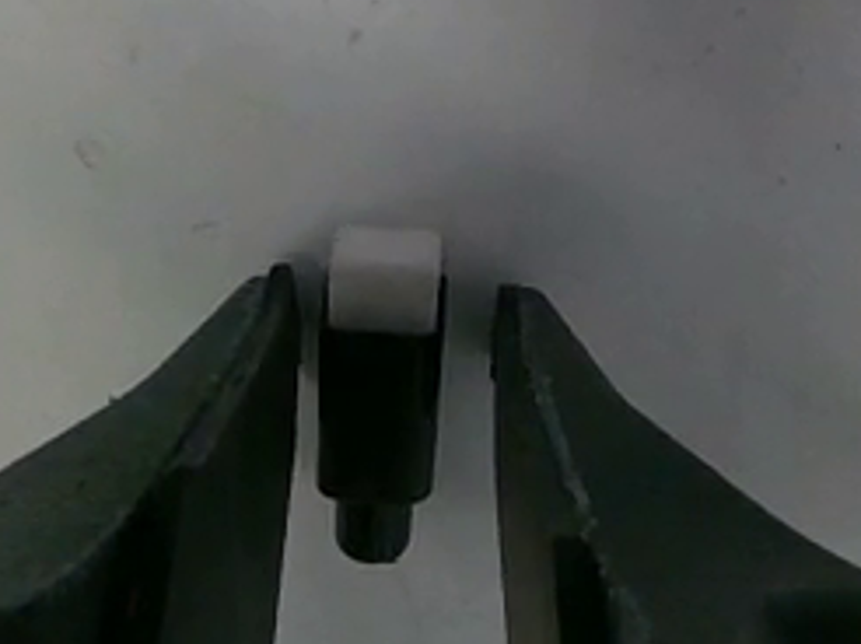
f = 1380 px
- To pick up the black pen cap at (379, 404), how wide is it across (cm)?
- 1.3 centimeters
